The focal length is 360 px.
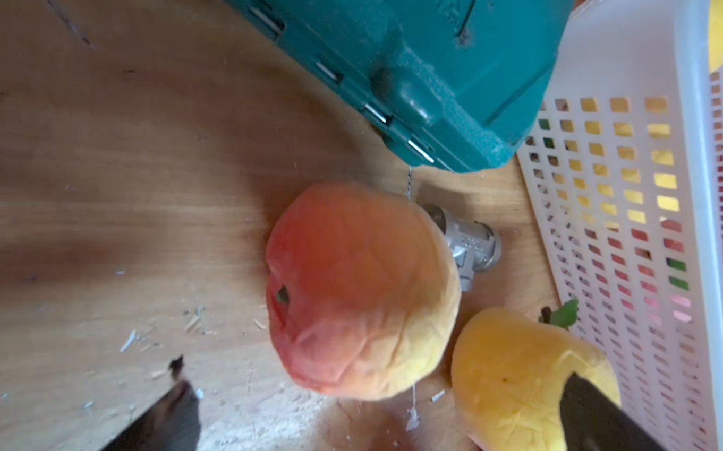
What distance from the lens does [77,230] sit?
121mm

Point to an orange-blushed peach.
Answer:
(360, 292)

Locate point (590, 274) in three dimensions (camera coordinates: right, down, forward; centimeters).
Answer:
(14.1, 2.8, 21.9)

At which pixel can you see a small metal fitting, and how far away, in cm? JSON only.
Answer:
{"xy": [471, 242], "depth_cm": 18.7}

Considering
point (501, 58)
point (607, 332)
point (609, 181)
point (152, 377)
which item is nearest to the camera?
point (501, 58)

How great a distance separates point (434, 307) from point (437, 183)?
89 mm

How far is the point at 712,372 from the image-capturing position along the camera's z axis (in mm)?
169

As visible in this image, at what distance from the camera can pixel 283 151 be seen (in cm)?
15.4

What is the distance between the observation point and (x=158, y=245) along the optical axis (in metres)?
0.14

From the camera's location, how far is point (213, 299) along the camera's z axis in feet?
0.49

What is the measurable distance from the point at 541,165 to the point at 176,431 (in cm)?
20.7

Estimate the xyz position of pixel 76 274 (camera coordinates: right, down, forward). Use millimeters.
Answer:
(-96, 15, 123)

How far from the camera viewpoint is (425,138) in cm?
12.7

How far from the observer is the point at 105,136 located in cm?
12.1

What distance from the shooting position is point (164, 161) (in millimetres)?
132

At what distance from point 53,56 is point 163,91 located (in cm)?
3.1

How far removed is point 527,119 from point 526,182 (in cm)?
11.1

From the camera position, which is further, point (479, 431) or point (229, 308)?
point (479, 431)

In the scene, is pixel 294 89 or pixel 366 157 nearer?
pixel 294 89
